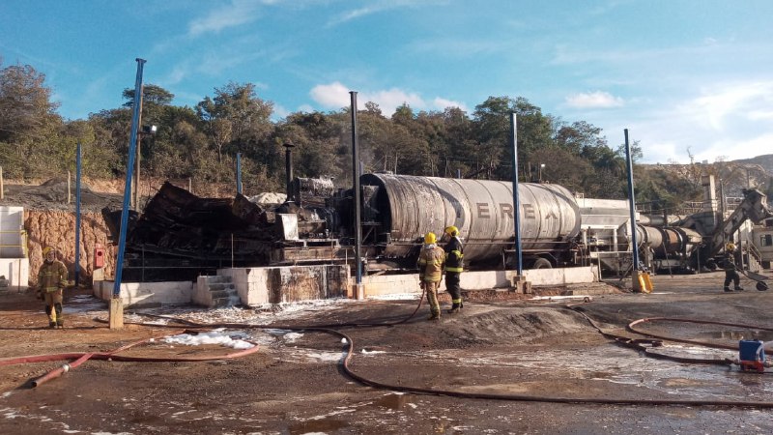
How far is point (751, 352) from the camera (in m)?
6.48
